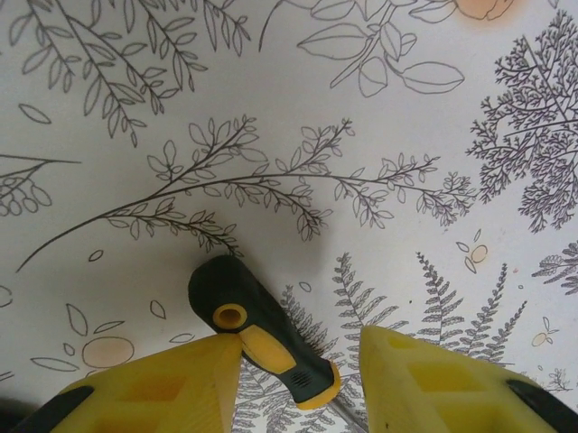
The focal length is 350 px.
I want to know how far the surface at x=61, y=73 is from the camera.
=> Approx. 7.0 cm.
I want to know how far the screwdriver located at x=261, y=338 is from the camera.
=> Approx. 9.4 cm.
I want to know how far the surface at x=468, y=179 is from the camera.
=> Approx. 11.4 cm.
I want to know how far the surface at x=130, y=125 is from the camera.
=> Approx. 7.7 cm.
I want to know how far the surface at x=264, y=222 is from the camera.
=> Approx. 9.6 cm.
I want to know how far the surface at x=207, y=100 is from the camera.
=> Approx. 8.0 cm.
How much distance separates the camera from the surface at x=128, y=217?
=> Approx. 8.4 cm.
